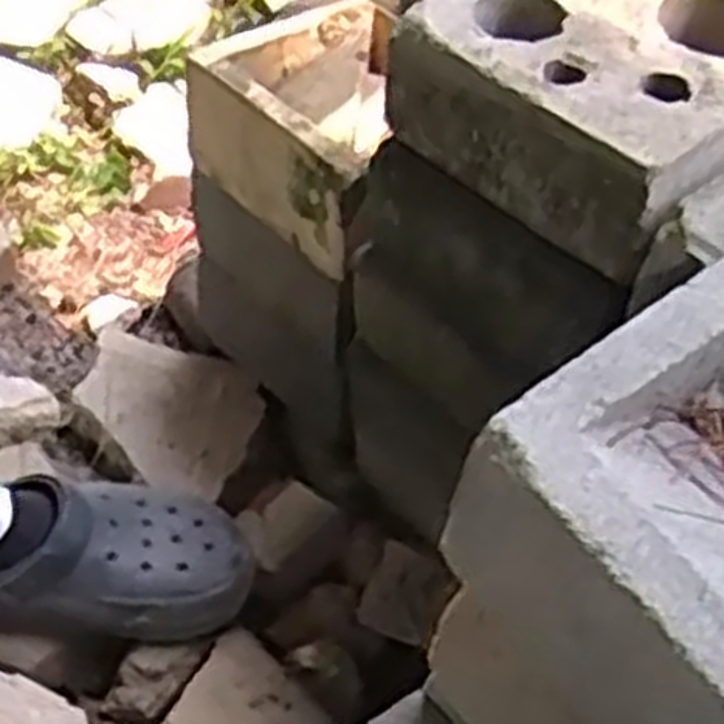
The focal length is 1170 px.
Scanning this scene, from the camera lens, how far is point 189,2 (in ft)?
4.69

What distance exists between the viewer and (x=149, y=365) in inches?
41.88

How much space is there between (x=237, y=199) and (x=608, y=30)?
0.36 meters

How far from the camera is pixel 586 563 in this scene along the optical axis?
34.0 centimetres

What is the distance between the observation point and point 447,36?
65.0cm

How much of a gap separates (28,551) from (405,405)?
289 mm

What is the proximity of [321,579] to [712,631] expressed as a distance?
26.59 inches

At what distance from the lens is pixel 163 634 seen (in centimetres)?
87.9

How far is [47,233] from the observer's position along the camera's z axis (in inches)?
47.65

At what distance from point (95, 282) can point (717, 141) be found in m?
0.74

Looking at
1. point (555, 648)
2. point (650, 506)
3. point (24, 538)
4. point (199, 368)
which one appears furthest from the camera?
point (199, 368)

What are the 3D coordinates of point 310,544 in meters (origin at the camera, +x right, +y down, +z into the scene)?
(-0.043, 0.154, 0.991)

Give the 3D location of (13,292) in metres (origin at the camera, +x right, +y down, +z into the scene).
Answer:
(-0.347, -0.070, 1.159)

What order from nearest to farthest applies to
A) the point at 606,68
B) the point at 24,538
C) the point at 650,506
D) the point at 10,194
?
the point at 650,506 < the point at 606,68 < the point at 24,538 < the point at 10,194

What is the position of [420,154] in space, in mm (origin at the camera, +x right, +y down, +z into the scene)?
(36, -128, 713)

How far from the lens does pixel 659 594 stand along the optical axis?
0.33 m

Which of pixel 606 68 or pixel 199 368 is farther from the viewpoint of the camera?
pixel 199 368

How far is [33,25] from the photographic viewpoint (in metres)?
1.39

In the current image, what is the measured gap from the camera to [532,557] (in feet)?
1.20

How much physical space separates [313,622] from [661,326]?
0.63 m

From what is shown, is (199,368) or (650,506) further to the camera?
(199,368)

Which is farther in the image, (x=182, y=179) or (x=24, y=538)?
(x=182, y=179)
